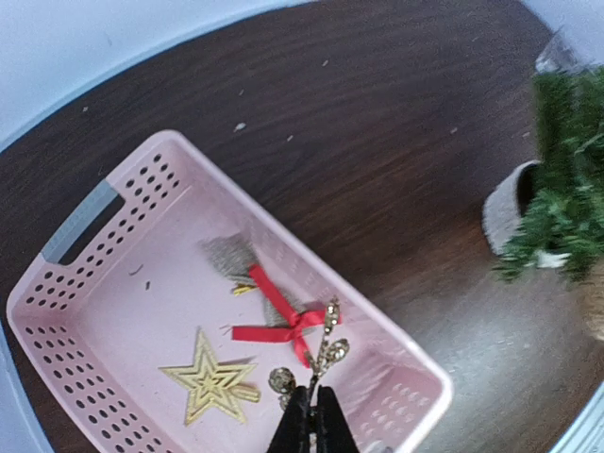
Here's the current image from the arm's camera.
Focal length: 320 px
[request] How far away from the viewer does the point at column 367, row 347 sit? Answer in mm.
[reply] 271
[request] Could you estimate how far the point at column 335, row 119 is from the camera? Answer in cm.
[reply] 33.2
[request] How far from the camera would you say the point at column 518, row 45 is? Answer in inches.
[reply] 16.8
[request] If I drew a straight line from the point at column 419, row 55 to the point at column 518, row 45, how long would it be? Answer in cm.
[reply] 25.8
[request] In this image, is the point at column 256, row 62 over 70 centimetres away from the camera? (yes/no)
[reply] No
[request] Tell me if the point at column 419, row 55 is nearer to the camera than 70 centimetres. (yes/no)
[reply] Yes
